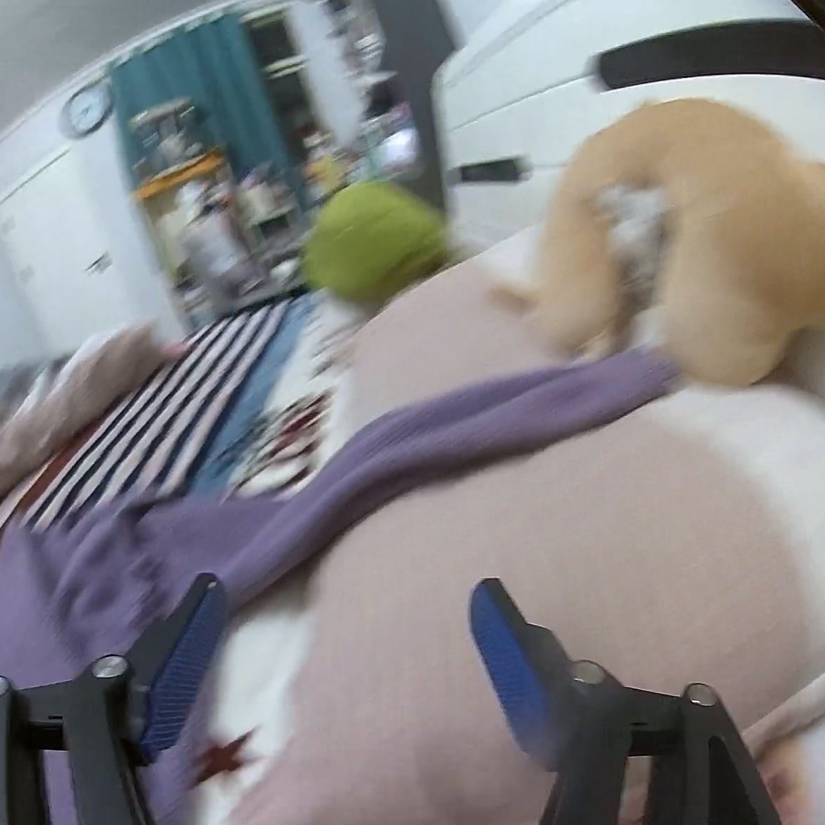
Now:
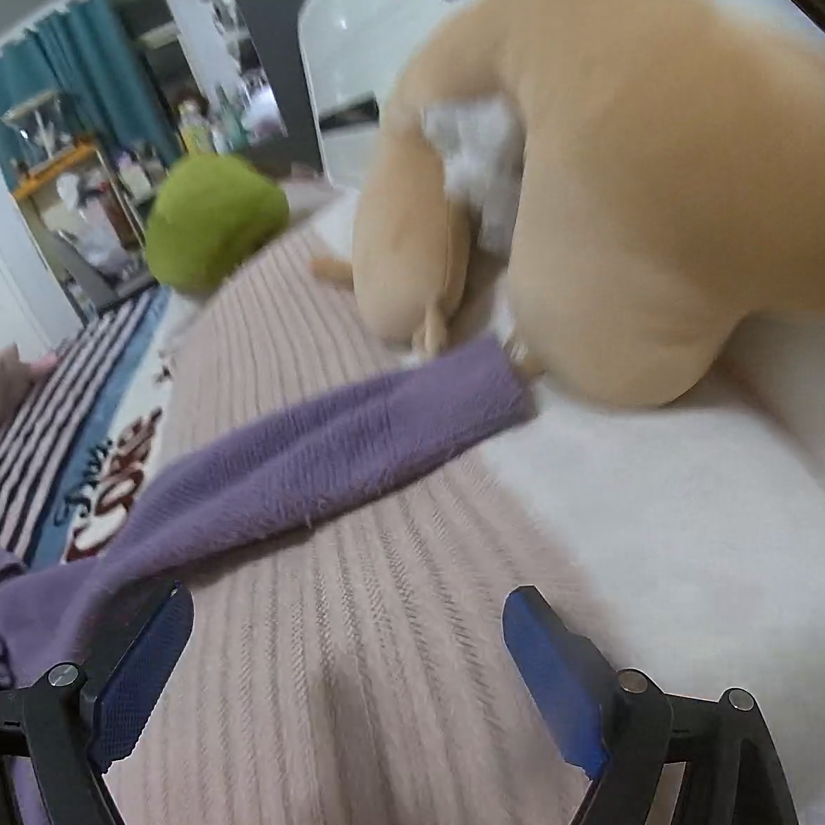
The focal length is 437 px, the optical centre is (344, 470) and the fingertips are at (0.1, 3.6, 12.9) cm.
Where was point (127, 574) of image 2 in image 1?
[362, 482]
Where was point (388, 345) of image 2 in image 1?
[561, 349]
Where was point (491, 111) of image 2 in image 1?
[648, 198]
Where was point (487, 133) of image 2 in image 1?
[644, 212]
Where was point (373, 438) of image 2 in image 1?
[569, 399]
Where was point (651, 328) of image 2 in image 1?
[746, 337]
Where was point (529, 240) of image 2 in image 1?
[678, 285]
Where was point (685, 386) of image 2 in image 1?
[765, 371]
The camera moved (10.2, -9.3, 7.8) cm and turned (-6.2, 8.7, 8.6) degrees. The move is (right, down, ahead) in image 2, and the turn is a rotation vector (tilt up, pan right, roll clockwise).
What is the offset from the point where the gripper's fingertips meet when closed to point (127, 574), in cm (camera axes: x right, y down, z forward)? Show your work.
Same point in image 1: (362, 482)
Lens distortion: too large to triangulate
Depth by eye: about 22.6 cm
Right of the camera: about -12.5 cm
Down from the camera: about 6.0 cm
From the fingertips = (right, down, depth) - fingertips = (-12.5, 6.0, 22.6) - (0.1, 3.6, 12.9) = (-12.6, 2.4, 9.7) cm
Between the fingers? no
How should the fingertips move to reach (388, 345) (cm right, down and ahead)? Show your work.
Same point in image 1: (561, 349)
Lens distortion: too large to triangulate
Depth by eye: about 32.4 cm
Right of the camera: about 3.4 cm
Down from the camera: about -9.6 cm
From the fingertips = (right, down, depth) - fingertips = (3.4, -9.6, 32.4) - (0.1, 3.6, 12.9) = (3.3, -13.2, 19.5) cm
Between the fingers? no
